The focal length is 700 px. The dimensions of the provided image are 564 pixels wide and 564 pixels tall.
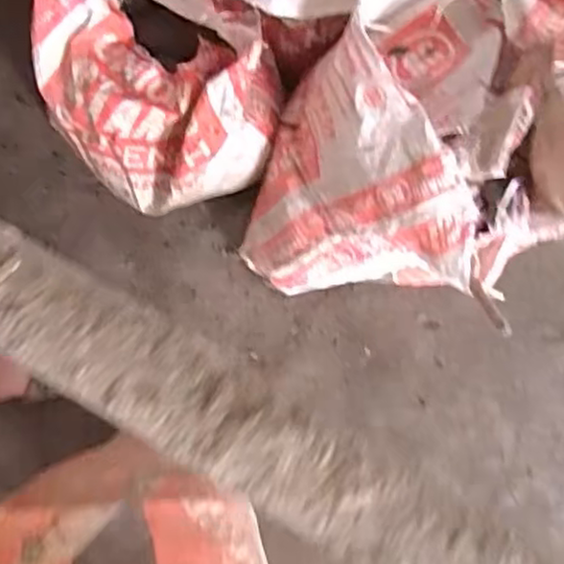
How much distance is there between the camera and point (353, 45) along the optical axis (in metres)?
0.678

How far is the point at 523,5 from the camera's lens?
714mm

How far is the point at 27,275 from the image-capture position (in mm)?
289

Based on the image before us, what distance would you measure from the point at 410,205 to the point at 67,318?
0.488 metres

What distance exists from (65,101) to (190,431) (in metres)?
0.593

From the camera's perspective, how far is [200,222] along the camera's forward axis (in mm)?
1027

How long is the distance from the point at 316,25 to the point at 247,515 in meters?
0.592

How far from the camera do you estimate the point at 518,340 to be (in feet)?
3.364

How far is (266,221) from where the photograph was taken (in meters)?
0.972

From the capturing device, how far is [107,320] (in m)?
0.289

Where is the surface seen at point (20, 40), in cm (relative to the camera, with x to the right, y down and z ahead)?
(-40.2, -37.2, 102.0)

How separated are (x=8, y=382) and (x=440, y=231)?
1.959 ft

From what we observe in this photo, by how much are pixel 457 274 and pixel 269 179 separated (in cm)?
32.2

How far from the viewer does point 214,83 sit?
0.711 m

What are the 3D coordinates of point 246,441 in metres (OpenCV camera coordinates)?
(-0.015, 0.063, 0.284)

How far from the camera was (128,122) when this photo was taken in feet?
2.535

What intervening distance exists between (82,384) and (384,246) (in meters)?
0.586

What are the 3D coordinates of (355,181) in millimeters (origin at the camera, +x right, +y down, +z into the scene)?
(77, -112, 761)
